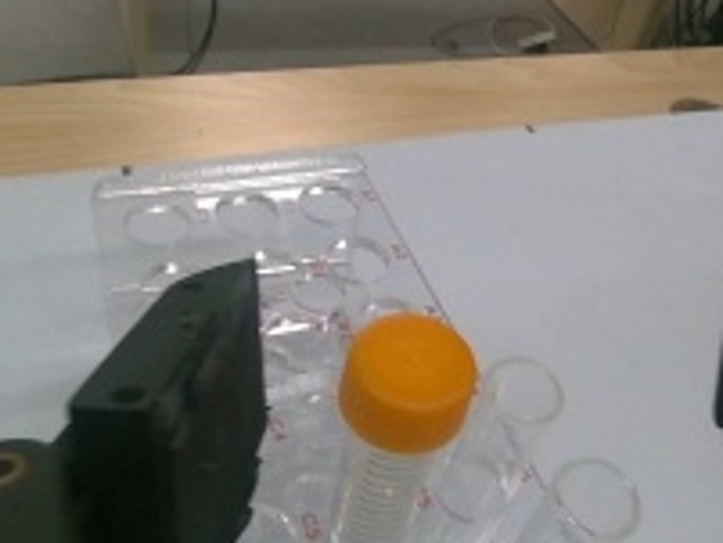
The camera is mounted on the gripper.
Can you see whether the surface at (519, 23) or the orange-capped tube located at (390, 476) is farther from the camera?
The surface at (519, 23).
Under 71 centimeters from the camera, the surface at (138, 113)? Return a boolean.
True
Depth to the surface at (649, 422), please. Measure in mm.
272 millimeters.
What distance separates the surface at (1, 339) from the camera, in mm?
265 millimeters.
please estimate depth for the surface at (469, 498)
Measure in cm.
16.2 centimeters.
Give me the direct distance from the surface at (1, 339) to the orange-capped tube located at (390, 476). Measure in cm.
18.6 centimeters.
